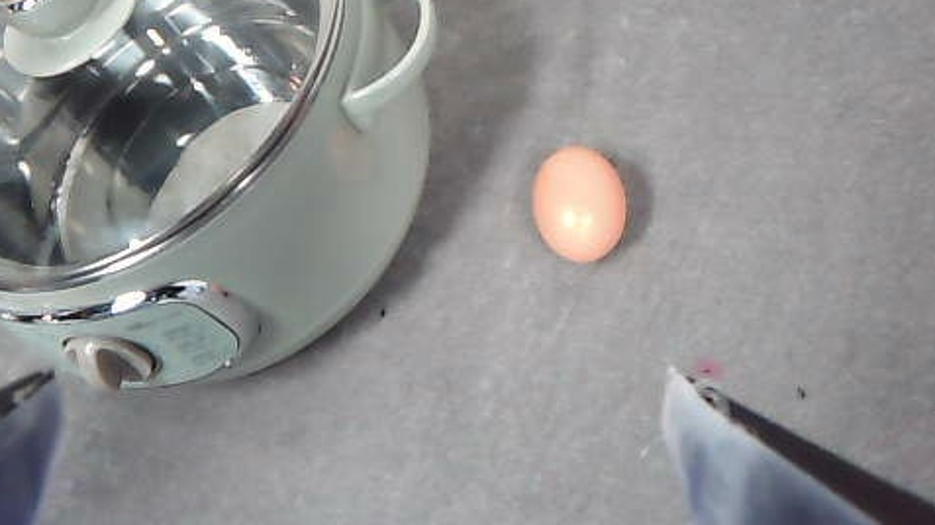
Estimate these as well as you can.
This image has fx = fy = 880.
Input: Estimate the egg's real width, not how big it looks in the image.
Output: ~4.3 centimetres
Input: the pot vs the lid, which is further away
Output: the lid
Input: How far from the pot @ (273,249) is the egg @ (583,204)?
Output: ~14.1 centimetres
